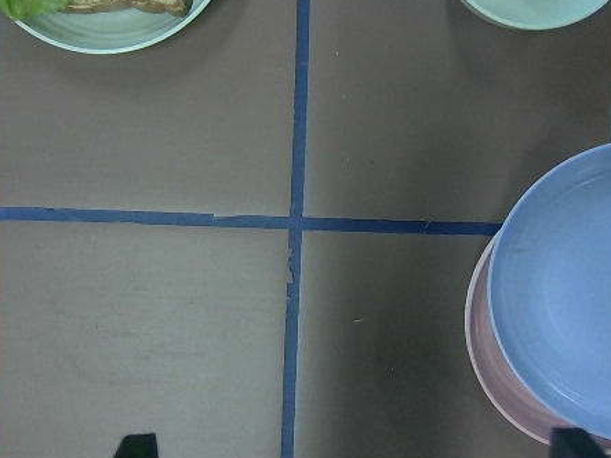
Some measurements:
### Give the depth of point [373, 211] relative to the camera. Roughly is fine.
485 mm

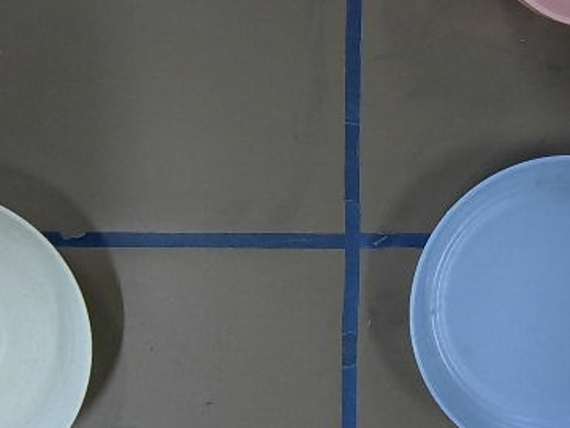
### Give the depth of point [87, 322] relative to the camera. Roughly is fine.
463 mm

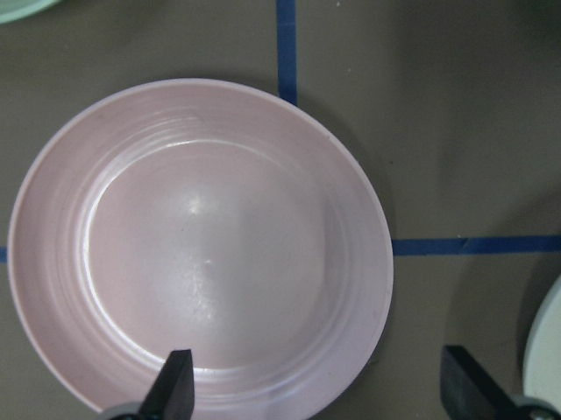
### Give the depth of point [193, 201] relative to the camera. Roughly is fine.
233 mm

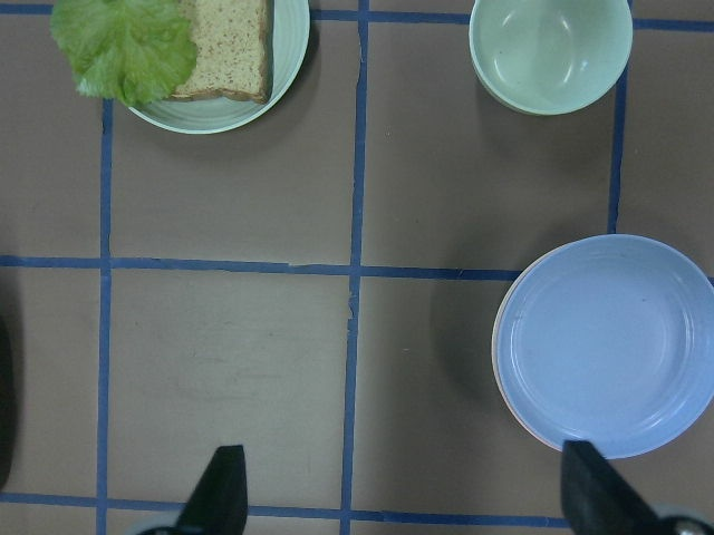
### Give the depth of point [235, 44] relative to the camera. Roughly is fine.
453 mm

